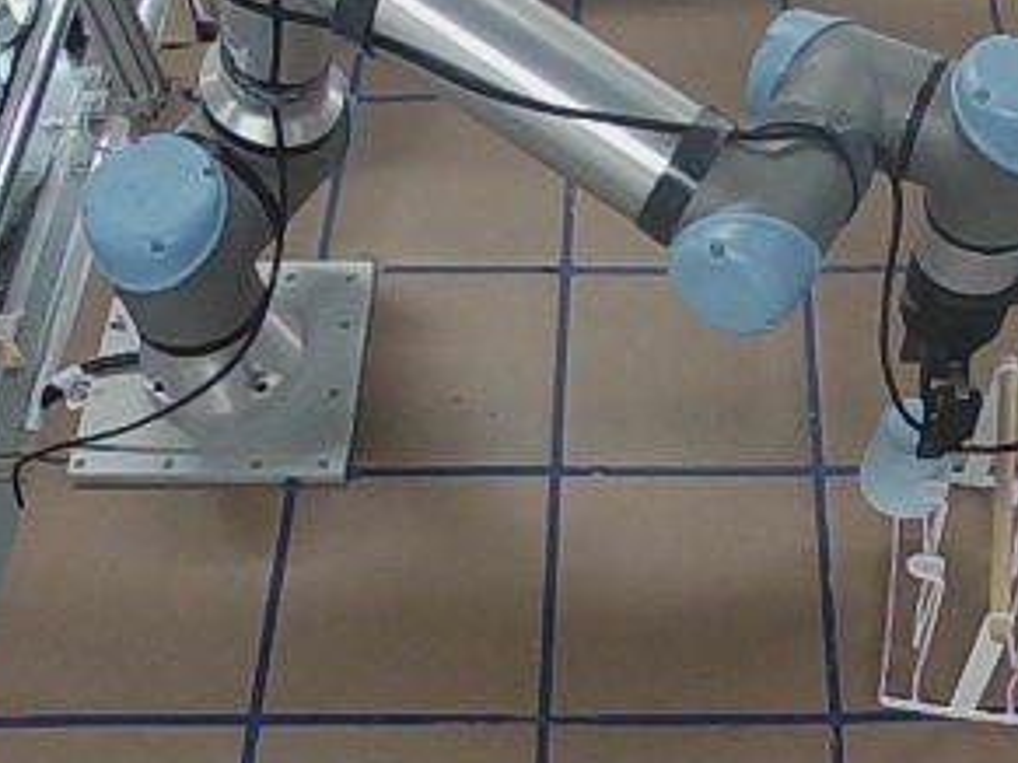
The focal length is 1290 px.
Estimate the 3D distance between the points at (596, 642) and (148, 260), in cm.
47.2
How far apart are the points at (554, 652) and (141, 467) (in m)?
0.425
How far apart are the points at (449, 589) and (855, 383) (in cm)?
42.7
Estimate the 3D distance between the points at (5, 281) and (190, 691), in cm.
158.1
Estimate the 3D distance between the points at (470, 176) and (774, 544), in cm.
53.9
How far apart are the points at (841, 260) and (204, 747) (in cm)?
75.3
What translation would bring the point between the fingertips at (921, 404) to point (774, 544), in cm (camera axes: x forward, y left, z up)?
13.6, 10.5, -11.0
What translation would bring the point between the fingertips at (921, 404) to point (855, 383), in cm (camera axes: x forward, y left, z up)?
21.9, 2.2, 4.2
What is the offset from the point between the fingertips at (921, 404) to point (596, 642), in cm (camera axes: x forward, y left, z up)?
8.5, 25.9, -19.3
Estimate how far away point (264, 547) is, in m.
1.142
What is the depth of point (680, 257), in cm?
71.2
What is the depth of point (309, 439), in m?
1.183
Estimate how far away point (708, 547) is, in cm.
114.1
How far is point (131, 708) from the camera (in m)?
1.063
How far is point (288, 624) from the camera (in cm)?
110.4
